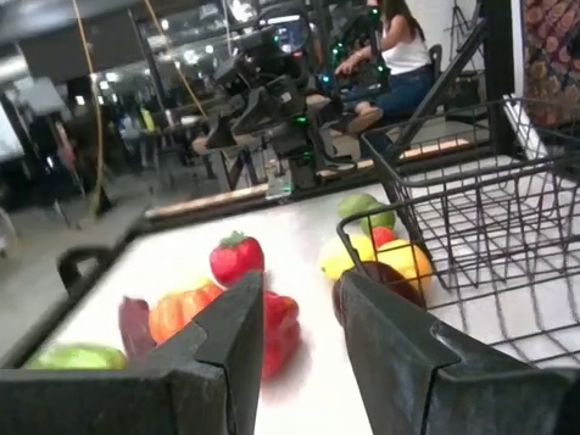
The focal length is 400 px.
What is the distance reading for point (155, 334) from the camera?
0.369m

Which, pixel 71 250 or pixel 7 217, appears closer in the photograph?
pixel 71 250

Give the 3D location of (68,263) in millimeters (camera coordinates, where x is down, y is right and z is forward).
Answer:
(82, -392, 670)

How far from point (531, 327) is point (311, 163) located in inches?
19.18

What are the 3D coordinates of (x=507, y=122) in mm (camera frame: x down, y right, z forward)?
(-164, 375, 704)

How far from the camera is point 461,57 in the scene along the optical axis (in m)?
0.697

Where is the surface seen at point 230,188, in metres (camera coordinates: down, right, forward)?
(-0.175, -0.360, 2.361)

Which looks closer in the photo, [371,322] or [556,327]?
[371,322]

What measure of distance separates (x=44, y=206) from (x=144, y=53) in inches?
88.70

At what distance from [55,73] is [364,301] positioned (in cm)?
534.2

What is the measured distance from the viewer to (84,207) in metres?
4.743

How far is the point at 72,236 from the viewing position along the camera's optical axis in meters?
4.022

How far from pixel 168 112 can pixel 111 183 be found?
122.6cm

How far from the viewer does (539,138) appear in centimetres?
60.7

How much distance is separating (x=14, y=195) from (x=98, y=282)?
507.7 centimetres

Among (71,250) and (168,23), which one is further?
(168,23)

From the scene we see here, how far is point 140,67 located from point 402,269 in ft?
15.681

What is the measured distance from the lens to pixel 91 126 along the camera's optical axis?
14.620 feet

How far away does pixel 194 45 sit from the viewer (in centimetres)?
444.5

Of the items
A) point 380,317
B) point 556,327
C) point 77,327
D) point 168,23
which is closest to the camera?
point 380,317

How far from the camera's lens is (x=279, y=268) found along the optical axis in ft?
1.770

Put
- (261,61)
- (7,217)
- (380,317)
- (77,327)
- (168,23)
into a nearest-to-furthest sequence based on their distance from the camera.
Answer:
(380,317) < (77,327) < (261,61) < (168,23) < (7,217)

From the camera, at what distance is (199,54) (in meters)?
4.481
